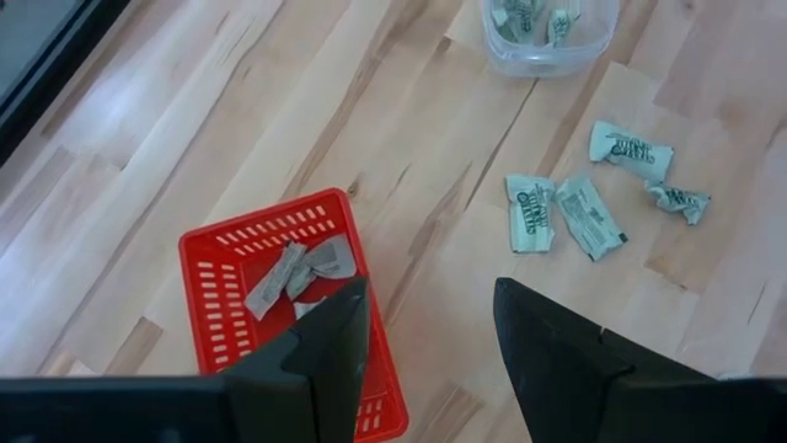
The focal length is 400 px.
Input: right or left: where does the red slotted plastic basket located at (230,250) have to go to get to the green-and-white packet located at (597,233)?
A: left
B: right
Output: B
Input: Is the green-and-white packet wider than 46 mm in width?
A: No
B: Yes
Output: A
